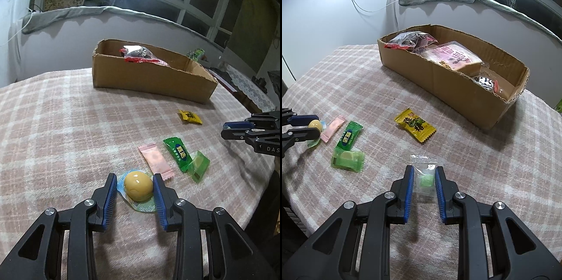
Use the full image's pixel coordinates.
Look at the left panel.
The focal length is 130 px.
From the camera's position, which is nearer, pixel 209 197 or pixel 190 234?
pixel 190 234

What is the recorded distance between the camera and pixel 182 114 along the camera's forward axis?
21.1 cm

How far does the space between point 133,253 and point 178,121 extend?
19.1 centimetres

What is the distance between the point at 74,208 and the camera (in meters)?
0.066

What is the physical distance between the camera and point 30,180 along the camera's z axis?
9.6 centimetres

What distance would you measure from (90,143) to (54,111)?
85 millimetres

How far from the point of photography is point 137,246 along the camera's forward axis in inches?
3.44

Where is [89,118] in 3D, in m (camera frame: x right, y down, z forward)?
(-0.068, -0.029, 0.170)

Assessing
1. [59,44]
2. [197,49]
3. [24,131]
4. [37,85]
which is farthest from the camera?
[197,49]

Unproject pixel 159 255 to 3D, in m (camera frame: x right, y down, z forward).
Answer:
(0.018, 0.102, 0.085)

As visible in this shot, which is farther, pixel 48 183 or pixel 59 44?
pixel 59 44

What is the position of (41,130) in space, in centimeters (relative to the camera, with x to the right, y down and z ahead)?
(-12.6, -1.3, 13.8)

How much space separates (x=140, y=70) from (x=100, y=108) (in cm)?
9.1

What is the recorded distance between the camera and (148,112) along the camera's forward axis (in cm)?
20.6

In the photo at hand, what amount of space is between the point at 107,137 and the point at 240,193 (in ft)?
0.677

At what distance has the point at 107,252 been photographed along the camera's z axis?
3.09 inches

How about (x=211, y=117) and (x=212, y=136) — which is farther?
(x=211, y=117)

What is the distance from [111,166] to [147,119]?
0.095 meters

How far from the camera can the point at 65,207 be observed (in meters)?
0.094

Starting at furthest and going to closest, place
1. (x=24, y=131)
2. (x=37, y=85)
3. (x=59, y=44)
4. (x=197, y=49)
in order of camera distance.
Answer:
(x=197, y=49)
(x=59, y=44)
(x=37, y=85)
(x=24, y=131)

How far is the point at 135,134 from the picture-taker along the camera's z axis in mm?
171

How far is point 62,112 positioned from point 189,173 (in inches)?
7.36

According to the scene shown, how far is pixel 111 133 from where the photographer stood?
162 millimetres
